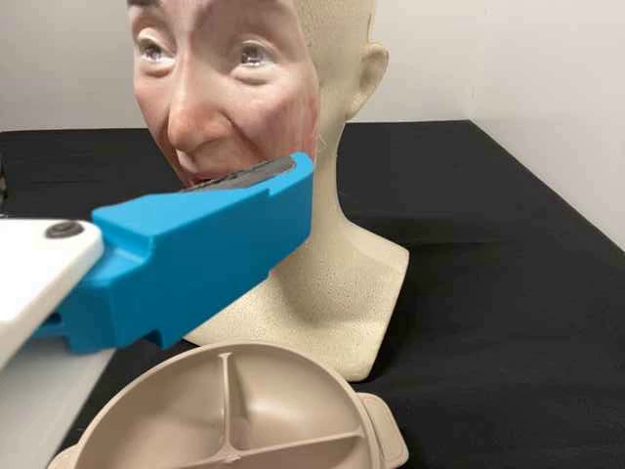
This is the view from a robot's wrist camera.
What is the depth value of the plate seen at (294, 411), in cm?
around 30.1 centimetres
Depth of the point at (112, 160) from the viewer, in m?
around 0.772 metres
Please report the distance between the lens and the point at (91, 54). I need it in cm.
around 85.6 centimetres
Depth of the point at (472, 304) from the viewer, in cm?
around 41.0 centimetres
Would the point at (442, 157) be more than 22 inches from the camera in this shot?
yes
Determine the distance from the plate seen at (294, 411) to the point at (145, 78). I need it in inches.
around 9.4 inches
